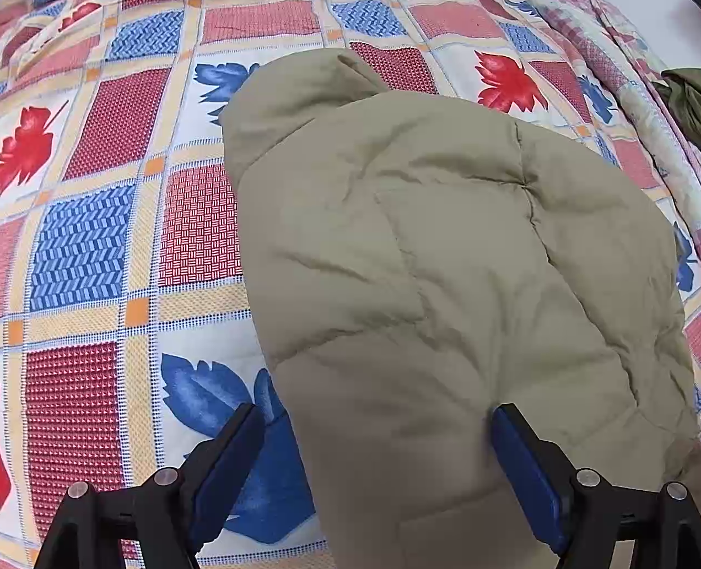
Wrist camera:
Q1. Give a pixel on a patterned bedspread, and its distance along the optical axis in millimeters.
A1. (87, 249), 197 millimeters

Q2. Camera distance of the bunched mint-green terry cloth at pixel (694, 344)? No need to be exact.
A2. This image doesn't seem to have a bunched mint-green terry cloth in it.

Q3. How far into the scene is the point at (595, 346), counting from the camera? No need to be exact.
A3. 121 millimeters

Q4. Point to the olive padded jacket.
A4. (457, 282)

